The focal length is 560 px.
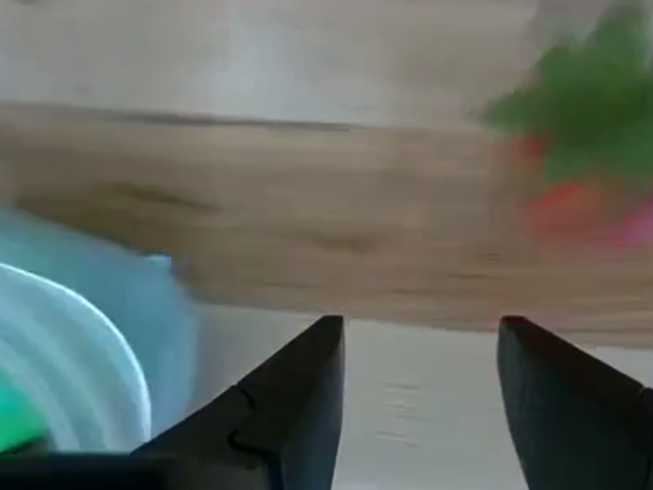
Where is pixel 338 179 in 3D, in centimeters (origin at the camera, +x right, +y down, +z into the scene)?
(0.3, -1.5, 12.4)

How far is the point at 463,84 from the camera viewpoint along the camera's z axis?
0.373 feet

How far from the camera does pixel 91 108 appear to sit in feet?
0.432

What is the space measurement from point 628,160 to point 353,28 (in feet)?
0.209

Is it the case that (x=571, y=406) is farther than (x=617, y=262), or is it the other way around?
(x=617, y=262)

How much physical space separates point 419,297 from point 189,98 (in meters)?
0.068

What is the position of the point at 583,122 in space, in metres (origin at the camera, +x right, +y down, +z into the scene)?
(0.053, -0.025, 0.110)

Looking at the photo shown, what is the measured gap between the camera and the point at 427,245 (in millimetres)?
123

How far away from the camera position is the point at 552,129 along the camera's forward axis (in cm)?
11.2

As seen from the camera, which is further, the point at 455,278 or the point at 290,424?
the point at 455,278

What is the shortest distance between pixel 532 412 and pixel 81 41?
4.76 inches

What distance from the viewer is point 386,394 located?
5.23 inches

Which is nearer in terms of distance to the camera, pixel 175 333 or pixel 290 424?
pixel 290 424

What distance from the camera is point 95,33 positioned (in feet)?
0.419

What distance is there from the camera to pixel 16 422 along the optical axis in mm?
141

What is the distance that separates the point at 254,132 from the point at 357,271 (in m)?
0.039

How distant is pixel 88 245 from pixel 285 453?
96mm

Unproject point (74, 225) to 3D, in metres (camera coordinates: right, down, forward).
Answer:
(-0.060, -0.005, 0.139)

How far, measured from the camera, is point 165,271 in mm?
137

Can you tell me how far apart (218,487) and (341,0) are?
10.1 cm

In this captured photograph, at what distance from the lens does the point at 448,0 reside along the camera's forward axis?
111 millimetres
